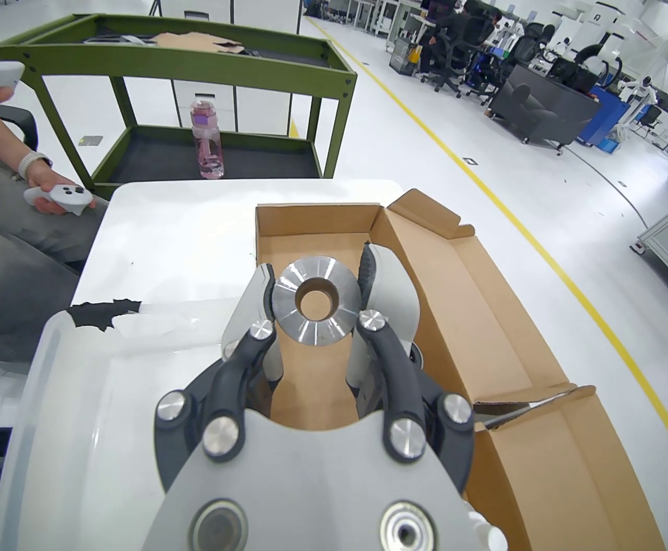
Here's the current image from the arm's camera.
What is the distance between the camera and the surface at <83, 32>, in cm? Answer in JSON.
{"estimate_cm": 54.5}

Camera distance of the surface at <374, 26>, in cm? Answer in JSON.
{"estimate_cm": 481.1}

Estimate depth: the pink bottle at <206, 140>. Give it in cm. Answer in JSON.
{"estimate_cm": 71.8}

Can you tell how far the surface at <505, 492> is from the camera, in cm? Answer in JSON.
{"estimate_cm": 21.5}

Where along the depth axis is the surface at <78, 111>, counting from the camera, in cm? Answer in JSON.
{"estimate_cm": 170.7}

Which is nearer in depth, the surface at <553, 59> or the surface at <172, 86>? Answer in JSON.
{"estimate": "surface at <172, 86>"}

